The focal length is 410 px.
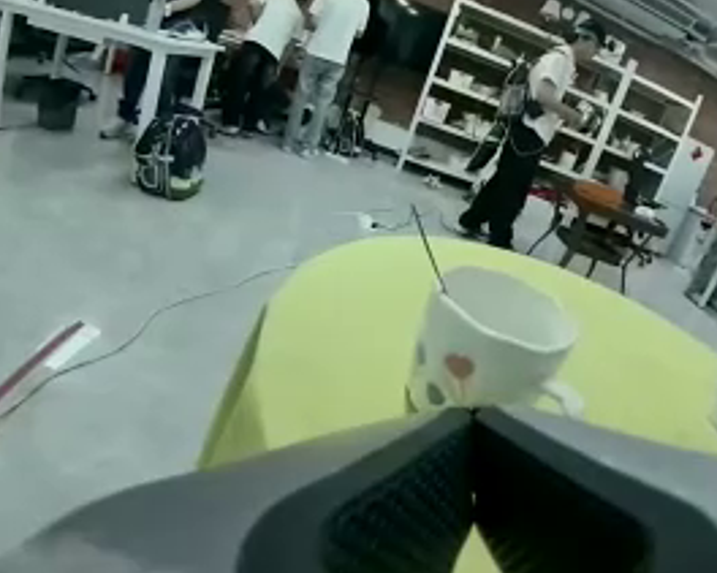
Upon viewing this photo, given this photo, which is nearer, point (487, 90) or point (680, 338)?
point (680, 338)

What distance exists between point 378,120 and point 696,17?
3.492 m

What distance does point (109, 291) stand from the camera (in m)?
1.319

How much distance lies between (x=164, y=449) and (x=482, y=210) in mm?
2277

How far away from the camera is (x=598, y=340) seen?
1.429 ft

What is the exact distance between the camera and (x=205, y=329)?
4.333ft

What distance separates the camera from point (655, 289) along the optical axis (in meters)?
2.915

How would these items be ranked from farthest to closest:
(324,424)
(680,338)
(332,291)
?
1. (680,338)
2. (332,291)
3. (324,424)

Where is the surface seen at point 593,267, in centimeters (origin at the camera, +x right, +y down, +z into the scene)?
(167.1, -8.7, 263.8)

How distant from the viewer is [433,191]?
11.575ft

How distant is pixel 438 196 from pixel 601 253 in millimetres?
1609

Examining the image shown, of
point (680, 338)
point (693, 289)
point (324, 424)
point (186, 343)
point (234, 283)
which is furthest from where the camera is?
point (693, 289)

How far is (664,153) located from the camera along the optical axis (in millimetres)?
3389

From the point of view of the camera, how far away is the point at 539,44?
11.014ft

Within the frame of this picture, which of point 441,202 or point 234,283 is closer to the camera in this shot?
point 234,283

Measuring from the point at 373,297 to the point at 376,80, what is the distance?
4037 millimetres

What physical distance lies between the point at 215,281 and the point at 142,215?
572mm

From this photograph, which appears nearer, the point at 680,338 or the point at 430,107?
the point at 680,338

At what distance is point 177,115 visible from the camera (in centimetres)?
194.3

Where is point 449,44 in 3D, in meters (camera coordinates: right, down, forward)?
(0.812, -2.339, 3.452)

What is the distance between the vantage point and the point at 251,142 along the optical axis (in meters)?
3.265

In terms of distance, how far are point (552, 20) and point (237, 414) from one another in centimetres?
425.8

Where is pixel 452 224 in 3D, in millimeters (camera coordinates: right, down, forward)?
(672, -444, 2899)
